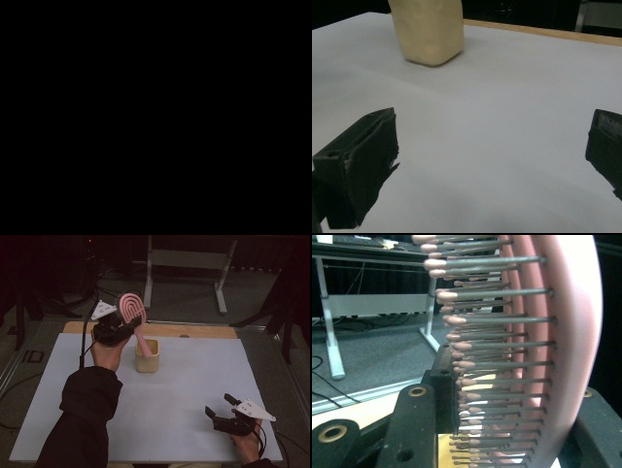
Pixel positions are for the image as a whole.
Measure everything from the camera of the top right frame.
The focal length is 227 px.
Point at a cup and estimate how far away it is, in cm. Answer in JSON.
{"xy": [425, 23], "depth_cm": 29.4}
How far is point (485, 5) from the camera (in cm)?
152.2
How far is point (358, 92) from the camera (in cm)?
29.8
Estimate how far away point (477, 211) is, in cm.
15.7
